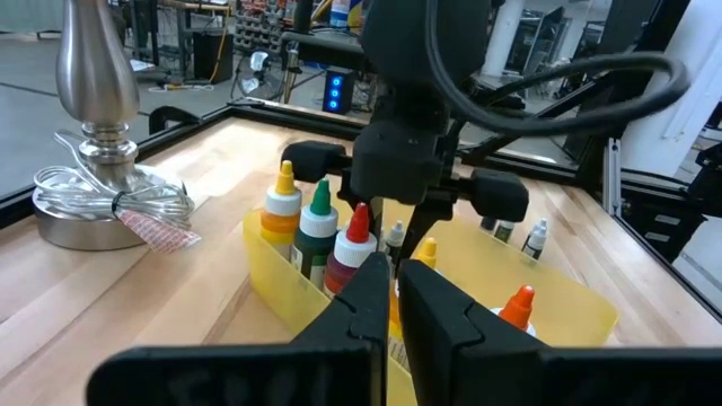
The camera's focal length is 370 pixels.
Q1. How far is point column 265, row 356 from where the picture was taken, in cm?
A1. Close to 3.4 cm.

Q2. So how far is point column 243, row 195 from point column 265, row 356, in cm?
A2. About 57.0 cm, straight-line.

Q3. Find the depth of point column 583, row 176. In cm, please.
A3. Looks like 86.7 cm.

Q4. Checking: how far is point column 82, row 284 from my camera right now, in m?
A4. Maybe 0.337 m.

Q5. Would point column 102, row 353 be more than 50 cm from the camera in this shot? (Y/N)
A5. N

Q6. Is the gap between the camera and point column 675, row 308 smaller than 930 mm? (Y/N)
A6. Y

